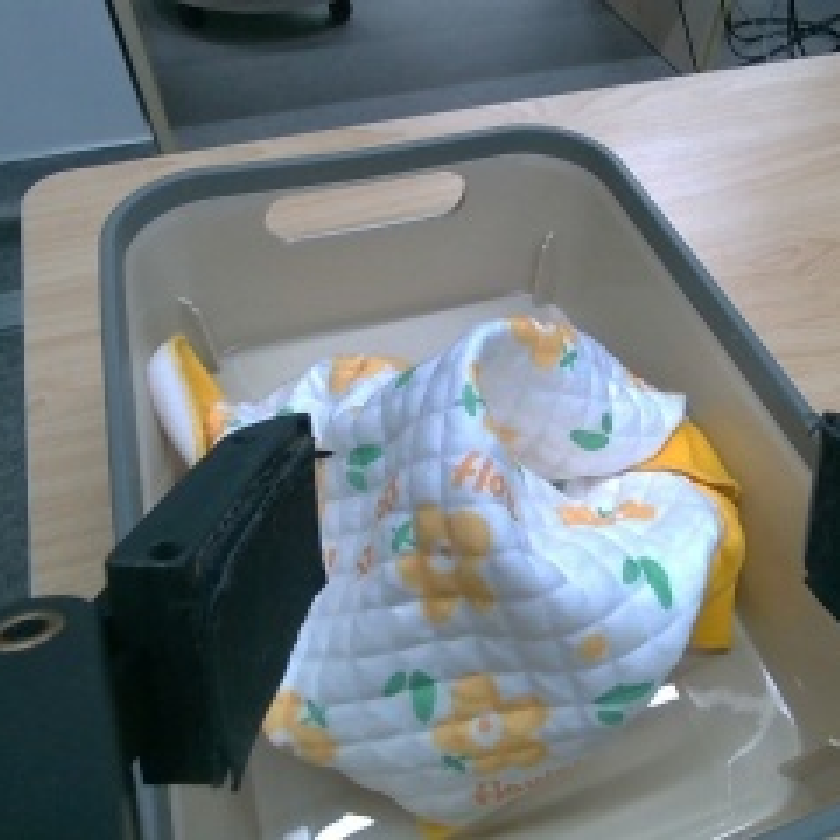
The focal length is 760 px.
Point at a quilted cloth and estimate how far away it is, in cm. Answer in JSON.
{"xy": [495, 642], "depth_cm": 18.2}
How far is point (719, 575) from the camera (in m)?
0.224
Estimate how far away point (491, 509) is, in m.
0.172
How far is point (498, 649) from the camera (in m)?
0.182
